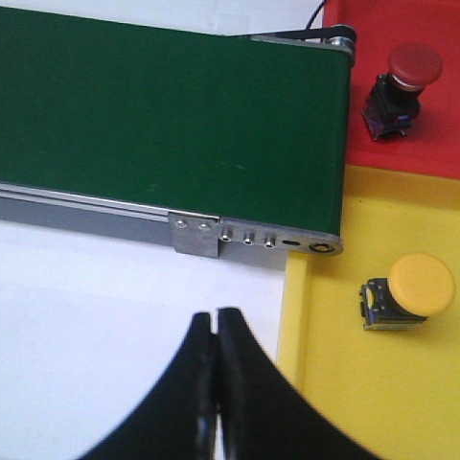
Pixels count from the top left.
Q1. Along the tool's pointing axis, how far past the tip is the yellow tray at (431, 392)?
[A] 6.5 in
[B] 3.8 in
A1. A

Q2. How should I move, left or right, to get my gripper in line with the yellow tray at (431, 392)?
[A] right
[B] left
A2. A

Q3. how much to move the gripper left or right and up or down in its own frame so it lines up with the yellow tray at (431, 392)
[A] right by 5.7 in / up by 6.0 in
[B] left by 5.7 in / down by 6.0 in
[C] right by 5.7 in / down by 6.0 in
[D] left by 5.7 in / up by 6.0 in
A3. C

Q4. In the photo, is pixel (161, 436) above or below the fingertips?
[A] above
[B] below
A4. B

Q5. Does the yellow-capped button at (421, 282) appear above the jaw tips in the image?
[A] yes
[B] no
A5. A

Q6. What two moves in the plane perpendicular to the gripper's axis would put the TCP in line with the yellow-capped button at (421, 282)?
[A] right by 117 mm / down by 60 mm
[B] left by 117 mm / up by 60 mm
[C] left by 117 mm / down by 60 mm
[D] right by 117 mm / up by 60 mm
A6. A

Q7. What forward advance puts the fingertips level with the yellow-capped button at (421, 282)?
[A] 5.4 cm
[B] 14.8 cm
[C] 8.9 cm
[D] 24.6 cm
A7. B

